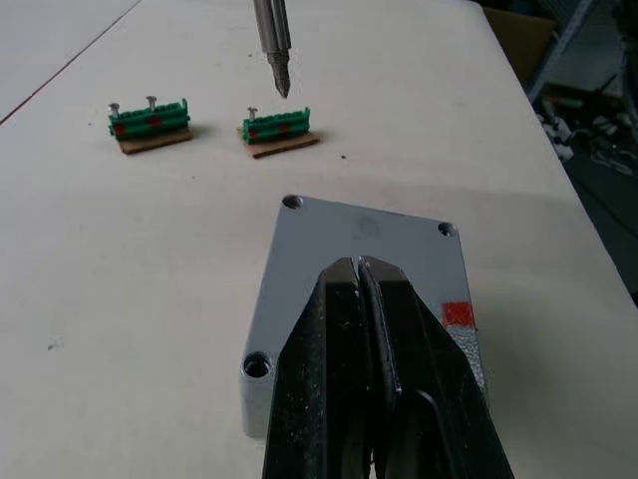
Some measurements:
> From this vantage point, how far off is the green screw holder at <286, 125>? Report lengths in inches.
10.3 in
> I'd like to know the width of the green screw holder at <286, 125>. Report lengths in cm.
1.6 cm
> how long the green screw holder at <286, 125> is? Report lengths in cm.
4.6 cm
